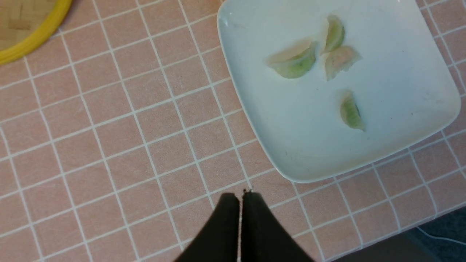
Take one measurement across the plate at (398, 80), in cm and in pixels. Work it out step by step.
Physical size ≈ 23.8 cm
Edges: (242, 104), (428, 29)
Size in the image = √((428 - 242)² + (104 - 29)²) = 201 px
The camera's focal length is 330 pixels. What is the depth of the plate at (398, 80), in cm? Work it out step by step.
Depth = focal length × physical size / size in the image = 330 × 23.8 / 201 = 39.1 cm
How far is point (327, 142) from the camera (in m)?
0.381
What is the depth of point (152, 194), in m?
0.370
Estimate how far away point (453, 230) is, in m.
1.060
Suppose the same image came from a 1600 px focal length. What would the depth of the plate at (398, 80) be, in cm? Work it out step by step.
Depth = focal length × physical size / size in the image = 1600 × 23.8 / 201 = 189.5 cm
